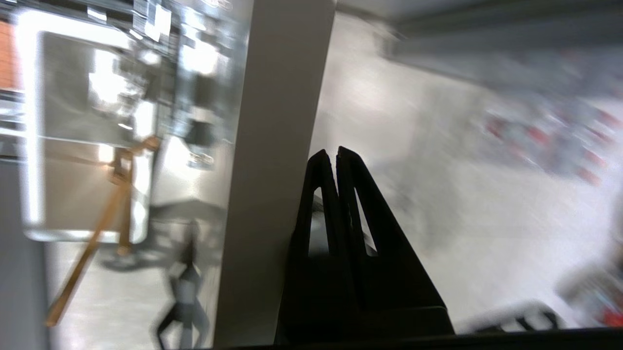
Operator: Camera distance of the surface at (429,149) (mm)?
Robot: 1055
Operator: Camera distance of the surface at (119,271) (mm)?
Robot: 799
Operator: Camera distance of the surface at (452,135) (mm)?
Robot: 1057
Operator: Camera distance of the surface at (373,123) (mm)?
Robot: 974
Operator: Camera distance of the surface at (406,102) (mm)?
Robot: 982
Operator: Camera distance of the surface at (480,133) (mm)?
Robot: 1070
